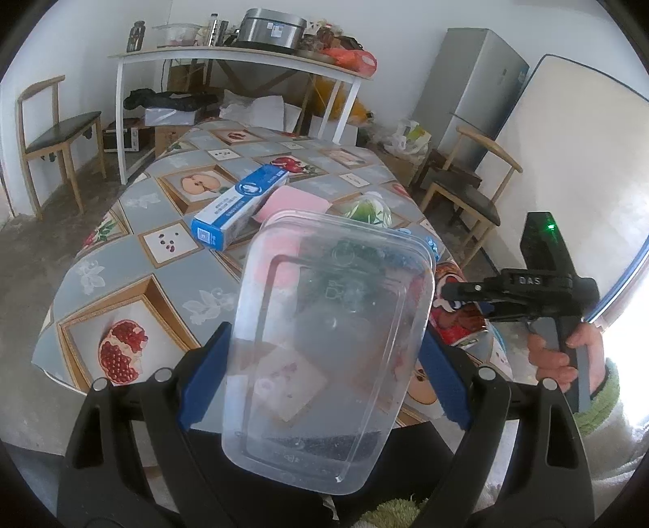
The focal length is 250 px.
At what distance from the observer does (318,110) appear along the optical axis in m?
1.64

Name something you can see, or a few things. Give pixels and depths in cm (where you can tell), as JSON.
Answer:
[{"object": "blue-and-white carton", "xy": [239, 207], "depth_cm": 29.3}, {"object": "table", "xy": [134, 260], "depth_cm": 22.0}, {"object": "clear plastic container", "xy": [328, 345]}]

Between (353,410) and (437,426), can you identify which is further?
(437,426)

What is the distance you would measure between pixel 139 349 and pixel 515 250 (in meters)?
1.86

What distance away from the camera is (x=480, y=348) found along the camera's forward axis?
0.27 m

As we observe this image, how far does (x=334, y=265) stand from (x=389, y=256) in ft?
0.08

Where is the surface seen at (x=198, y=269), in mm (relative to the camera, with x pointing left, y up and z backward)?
(139, -12, -248)

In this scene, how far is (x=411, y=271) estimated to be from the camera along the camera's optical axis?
101mm

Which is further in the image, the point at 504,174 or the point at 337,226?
the point at 504,174

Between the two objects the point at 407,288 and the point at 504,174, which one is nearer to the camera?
the point at 407,288

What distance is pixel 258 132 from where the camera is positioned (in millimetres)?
650

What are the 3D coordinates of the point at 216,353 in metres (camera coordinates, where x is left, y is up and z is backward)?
(0.045, -0.039, -0.091)

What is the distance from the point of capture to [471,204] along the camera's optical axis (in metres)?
1.01

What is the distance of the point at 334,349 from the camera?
100mm

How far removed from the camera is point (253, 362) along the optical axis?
0.10 meters

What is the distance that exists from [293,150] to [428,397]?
594mm

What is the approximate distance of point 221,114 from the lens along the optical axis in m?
1.10

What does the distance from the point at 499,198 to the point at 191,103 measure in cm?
206.5
